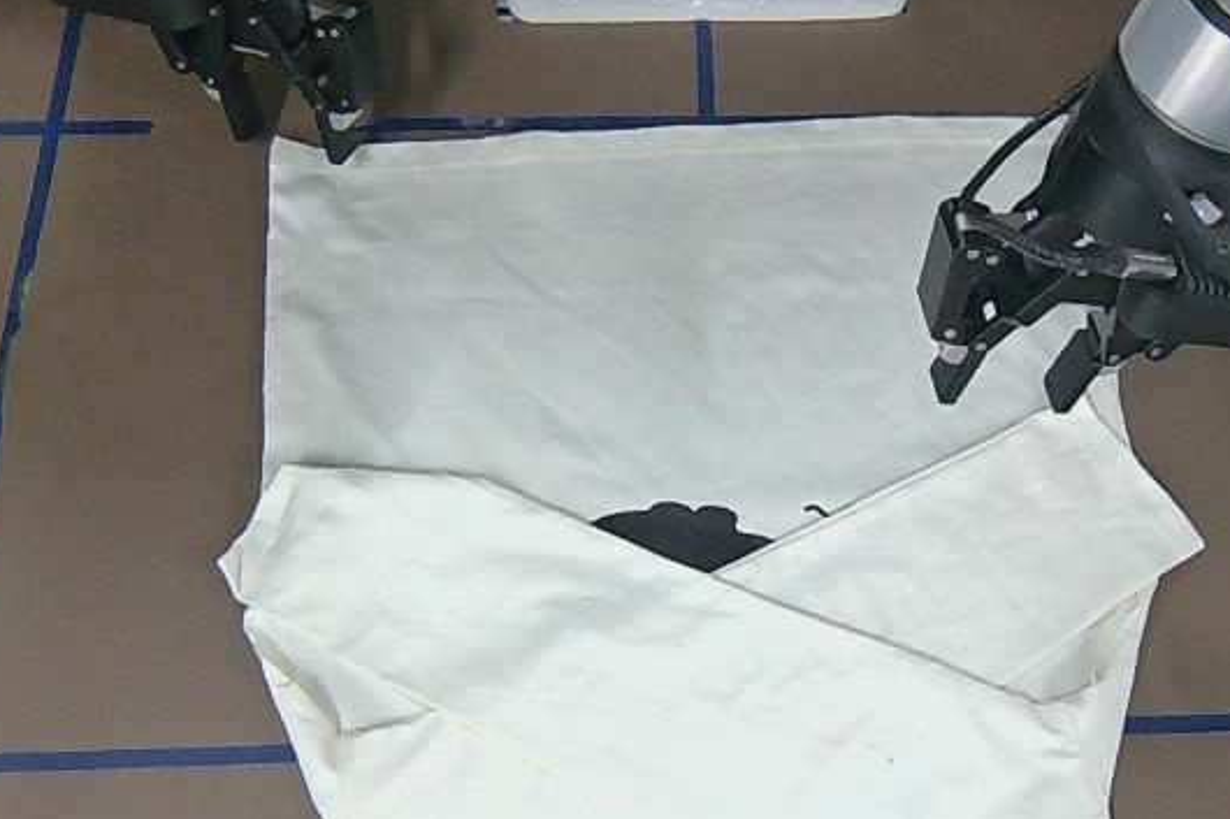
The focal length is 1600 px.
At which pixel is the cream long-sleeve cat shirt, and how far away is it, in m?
(699, 789), 0.816 m
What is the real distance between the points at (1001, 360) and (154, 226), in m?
0.51
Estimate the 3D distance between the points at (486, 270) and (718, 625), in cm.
26.7
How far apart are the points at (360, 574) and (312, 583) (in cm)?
2.5
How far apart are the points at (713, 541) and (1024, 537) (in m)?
0.17
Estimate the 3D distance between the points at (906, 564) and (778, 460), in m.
0.10
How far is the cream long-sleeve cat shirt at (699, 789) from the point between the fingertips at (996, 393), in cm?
25.5
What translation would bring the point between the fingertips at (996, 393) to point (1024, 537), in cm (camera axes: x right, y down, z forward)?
3.1, 6.7, 14.9
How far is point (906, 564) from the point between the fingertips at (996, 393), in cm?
16.6
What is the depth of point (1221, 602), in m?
0.88
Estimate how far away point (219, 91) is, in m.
0.95
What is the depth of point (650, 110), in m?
1.01
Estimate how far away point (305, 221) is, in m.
0.95
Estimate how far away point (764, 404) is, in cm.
91.5
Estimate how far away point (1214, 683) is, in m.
0.86
